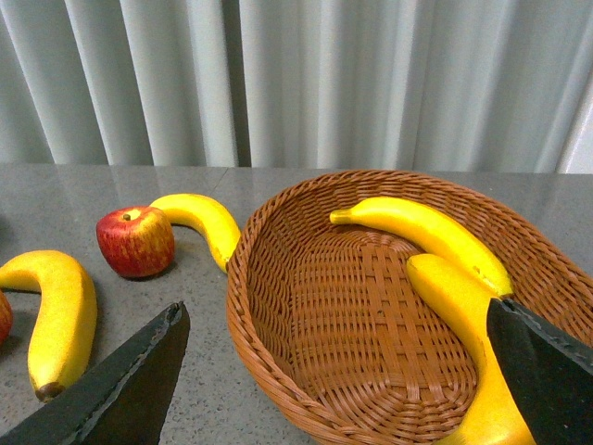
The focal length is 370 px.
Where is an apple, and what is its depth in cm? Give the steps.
Location: (134, 235)
Endpoints: (100, 249), (172, 235)
Apparent span = √((172 - 100)² + (249 - 235)²) = 73 px
Physical span ≈ 6.9 cm
Depth = focal length × physical span / apparent span = 370 × 6.9 / 73 = 35.0 cm
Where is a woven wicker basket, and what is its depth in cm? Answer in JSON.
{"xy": [334, 334], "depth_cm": 29.3}
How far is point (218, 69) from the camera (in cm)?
57.3
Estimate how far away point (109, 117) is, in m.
0.623
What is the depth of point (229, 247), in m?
0.364
